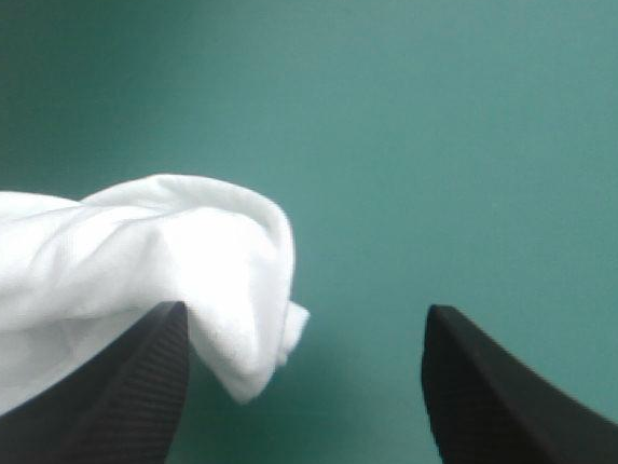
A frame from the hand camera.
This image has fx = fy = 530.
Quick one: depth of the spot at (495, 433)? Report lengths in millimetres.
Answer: 86 millimetres
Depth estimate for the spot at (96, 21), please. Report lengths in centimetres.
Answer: 23.2 centimetres
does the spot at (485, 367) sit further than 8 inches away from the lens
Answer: No
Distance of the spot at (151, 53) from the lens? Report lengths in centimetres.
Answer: 23.1 centimetres
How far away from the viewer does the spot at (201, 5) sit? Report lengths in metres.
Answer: 0.238 metres
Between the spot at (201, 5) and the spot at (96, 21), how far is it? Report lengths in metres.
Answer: 0.046 metres
